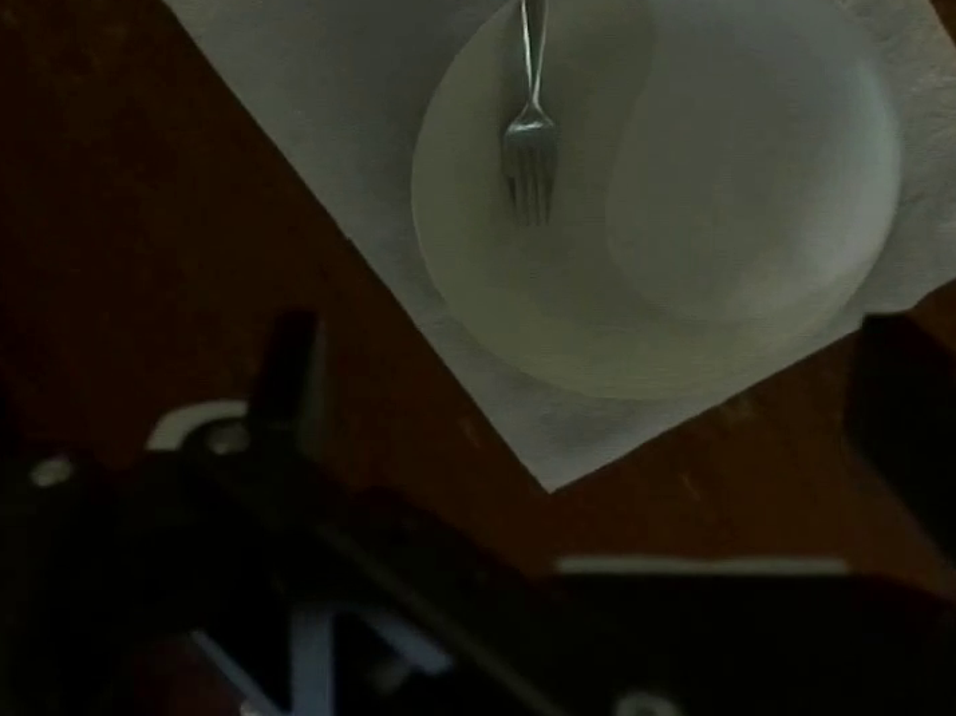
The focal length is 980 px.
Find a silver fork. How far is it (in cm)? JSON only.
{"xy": [530, 134], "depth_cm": 45.2}
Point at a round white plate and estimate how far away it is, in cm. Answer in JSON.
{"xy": [703, 252], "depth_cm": 47.6}
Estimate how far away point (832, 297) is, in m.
0.465
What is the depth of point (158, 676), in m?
0.614
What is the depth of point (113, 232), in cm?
49.7
